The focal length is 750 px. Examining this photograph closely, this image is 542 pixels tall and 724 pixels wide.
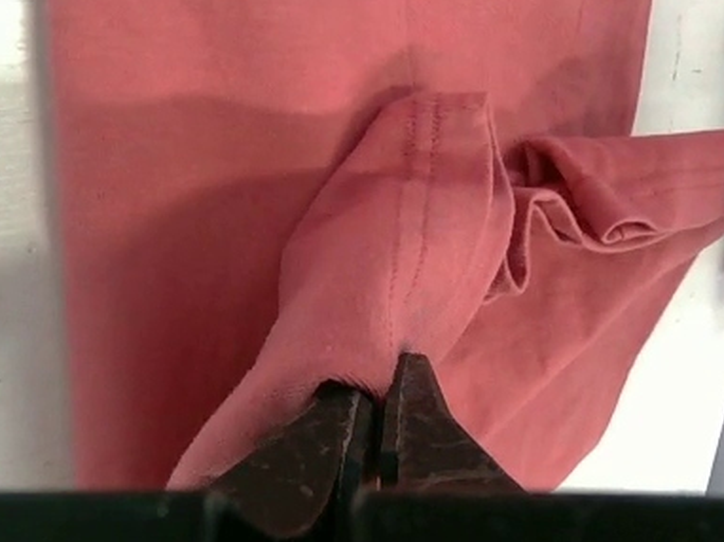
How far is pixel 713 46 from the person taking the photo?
400 mm

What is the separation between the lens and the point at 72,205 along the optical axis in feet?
0.526

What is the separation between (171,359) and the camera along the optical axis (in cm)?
18.7

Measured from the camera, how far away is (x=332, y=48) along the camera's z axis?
19.8cm

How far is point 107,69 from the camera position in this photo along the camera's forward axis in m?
0.157

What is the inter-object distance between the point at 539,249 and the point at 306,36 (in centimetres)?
9.9

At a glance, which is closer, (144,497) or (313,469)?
(144,497)

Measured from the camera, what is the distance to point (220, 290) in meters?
0.191

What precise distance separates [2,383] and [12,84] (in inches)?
2.43

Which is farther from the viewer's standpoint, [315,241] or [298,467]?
[315,241]

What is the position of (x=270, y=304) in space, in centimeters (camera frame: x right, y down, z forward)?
(-2.4, 0.9, 20.1)

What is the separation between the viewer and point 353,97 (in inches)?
8.12

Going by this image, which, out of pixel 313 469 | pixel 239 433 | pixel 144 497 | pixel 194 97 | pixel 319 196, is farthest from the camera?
pixel 319 196

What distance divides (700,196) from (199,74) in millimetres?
173

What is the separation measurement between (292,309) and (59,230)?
0.169 ft

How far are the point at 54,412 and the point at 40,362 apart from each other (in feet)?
0.043

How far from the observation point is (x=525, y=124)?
0.874 ft

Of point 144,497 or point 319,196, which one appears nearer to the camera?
point 144,497

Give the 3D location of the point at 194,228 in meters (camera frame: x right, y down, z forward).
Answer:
(-0.040, -0.010, 0.182)

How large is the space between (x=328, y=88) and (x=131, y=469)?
0.110 m

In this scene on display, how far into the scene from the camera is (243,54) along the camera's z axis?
0.180 meters

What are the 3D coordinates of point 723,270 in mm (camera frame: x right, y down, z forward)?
(269, -1, 536)

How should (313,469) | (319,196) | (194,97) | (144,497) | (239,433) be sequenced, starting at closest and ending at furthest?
(144,497)
(313,469)
(239,433)
(194,97)
(319,196)
